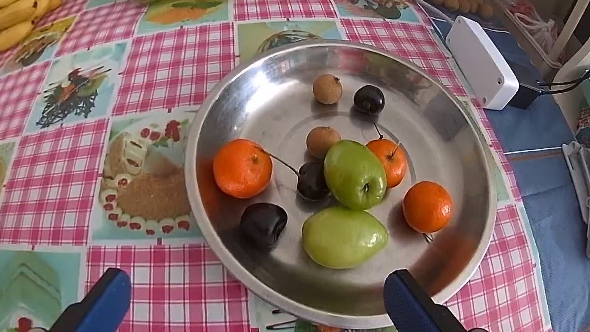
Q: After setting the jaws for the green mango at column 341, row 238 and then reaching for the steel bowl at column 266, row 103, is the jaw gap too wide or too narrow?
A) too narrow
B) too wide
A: A
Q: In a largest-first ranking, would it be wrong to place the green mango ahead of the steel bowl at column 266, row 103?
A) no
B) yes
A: B
